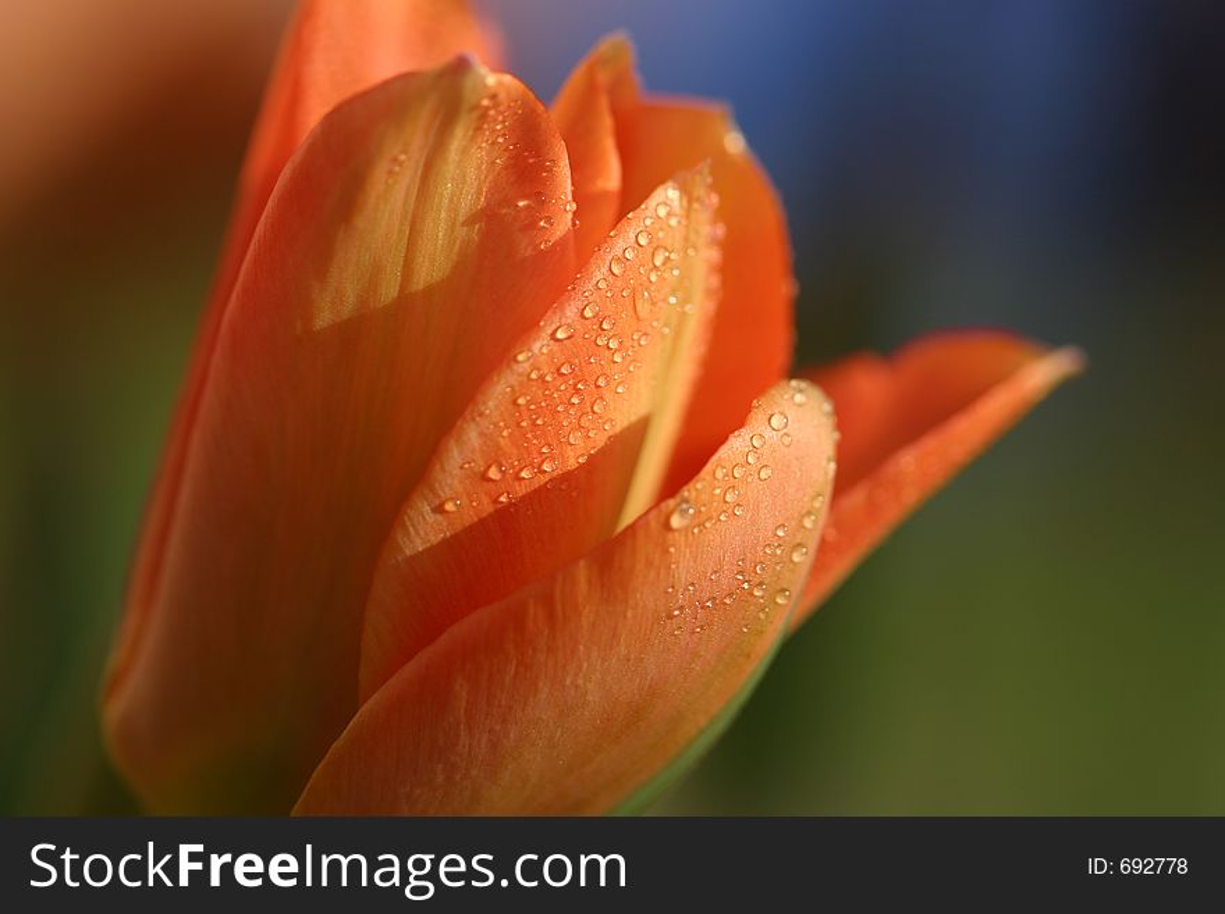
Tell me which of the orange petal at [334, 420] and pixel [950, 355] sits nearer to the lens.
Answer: The orange petal at [334, 420].
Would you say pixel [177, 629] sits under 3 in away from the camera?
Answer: Nope.
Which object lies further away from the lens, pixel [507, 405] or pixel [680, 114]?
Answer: Pixel [680, 114].
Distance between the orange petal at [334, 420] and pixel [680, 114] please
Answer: Around 1.3 in.
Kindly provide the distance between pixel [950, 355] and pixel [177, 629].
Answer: Around 2.5 in.
